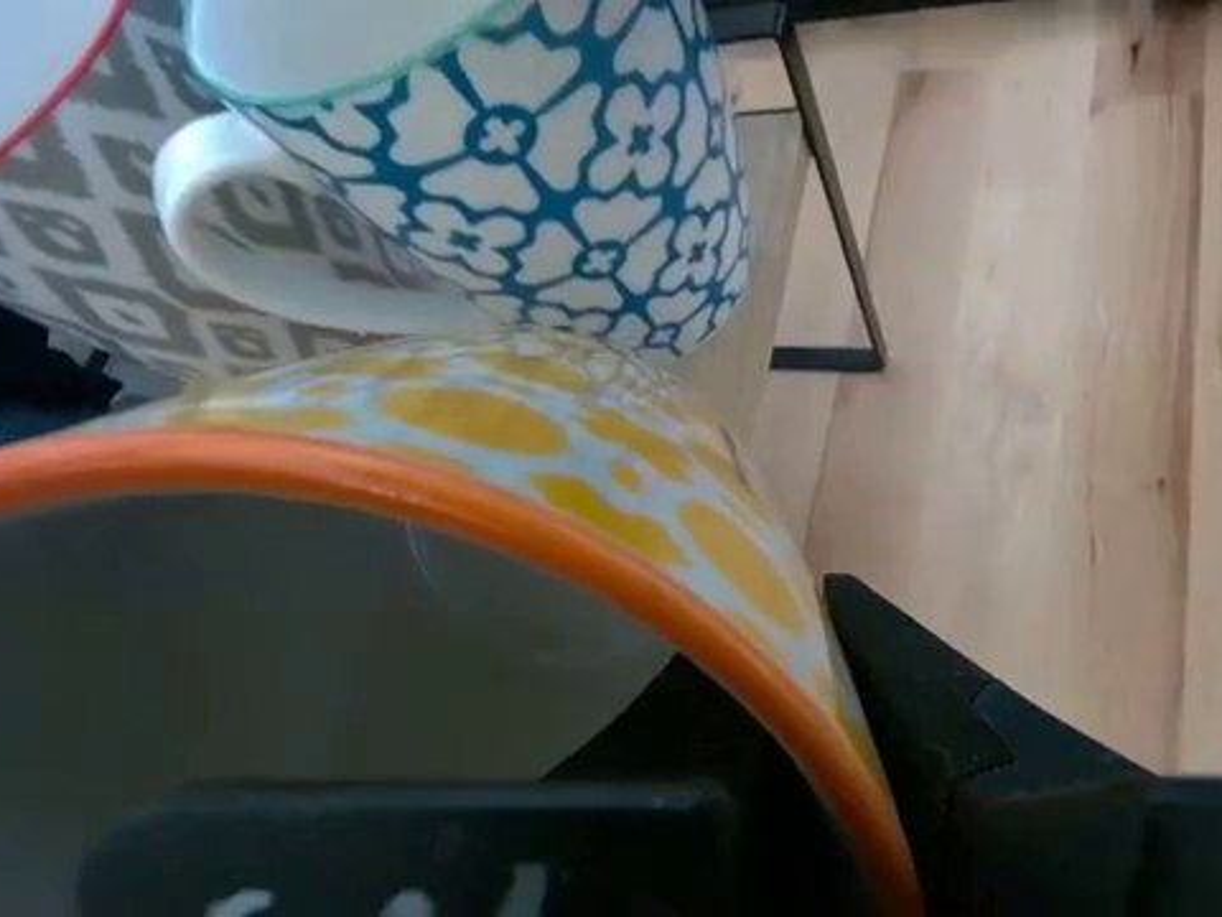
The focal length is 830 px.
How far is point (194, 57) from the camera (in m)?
0.135
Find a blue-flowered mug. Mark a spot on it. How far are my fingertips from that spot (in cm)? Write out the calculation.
Where the fingertips would meet: at (807, 604), depth ≈ 10.9 cm
Blue-flowered mug: at (510, 123), depth ≈ 13.2 cm
Forward = object depth − fingertip depth = 13.2 − 10.9 = 2.3 cm
Right of the fingertips ≈ -4.5 cm
Down from the fingertips ≈ -7.3 cm
Distance = √(forward² + right² + down²) = √(2.3² + (-4.5)² + (-7.3)²) = 8.9 cm
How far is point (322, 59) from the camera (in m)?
0.126
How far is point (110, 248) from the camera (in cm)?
16.8
